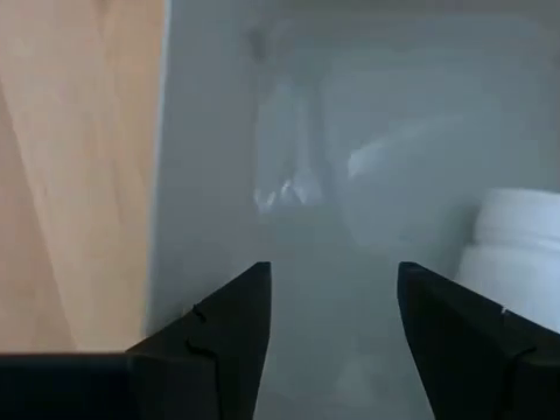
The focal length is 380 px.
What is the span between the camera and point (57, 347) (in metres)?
0.15

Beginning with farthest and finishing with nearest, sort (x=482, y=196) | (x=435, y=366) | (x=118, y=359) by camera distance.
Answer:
(x=482, y=196) → (x=435, y=366) → (x=118, y=359)

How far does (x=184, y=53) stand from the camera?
0.507ft

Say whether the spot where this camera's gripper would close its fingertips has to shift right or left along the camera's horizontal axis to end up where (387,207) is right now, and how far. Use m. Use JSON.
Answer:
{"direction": "right", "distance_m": 0.027}

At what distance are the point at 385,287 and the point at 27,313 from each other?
145mm

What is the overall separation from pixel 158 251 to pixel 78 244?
3.3 cm

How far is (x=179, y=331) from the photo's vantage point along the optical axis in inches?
2.54

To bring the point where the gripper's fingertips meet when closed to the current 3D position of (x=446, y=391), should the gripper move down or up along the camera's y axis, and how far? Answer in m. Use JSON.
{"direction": "down", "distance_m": 0.019}

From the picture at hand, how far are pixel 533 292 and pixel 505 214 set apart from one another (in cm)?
2.8

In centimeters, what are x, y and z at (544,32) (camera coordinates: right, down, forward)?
(10.6, -7.2, 14.5)

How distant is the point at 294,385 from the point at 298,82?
0.398 feet

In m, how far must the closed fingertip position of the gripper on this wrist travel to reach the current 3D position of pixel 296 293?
0.04

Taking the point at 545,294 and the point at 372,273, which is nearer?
the point at 545,294

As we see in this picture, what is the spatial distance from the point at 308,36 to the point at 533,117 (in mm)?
96

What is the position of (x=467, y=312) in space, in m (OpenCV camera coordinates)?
(0.036, 0.019, 0.069)

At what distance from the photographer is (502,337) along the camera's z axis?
0.06 metres

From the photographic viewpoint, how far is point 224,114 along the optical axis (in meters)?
0.15

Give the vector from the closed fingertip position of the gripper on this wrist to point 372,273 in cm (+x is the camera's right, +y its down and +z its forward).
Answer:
(2.1, 0.6, 3.8)

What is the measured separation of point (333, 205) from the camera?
0.15 m

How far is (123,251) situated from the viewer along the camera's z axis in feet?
0.51

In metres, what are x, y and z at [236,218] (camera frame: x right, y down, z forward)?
(-0.017, 0.004, 0.152)

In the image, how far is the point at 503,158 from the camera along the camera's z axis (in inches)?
5.63

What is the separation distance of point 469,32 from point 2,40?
19.5cm

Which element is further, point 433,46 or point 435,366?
point 433,46

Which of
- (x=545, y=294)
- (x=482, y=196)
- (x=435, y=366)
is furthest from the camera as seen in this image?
(x=482, y=196)

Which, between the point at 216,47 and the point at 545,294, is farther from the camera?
the point at 216,47

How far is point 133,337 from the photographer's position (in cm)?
15.1
